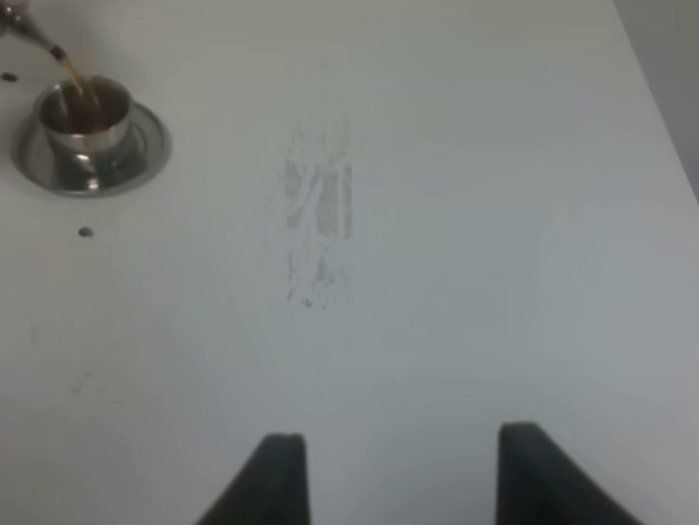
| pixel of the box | box not visible |
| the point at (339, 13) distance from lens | 0.638 metres |
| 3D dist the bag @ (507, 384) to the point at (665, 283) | no bag in this image |
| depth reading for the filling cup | 0.480 metres |
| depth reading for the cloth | no cloth in this image |
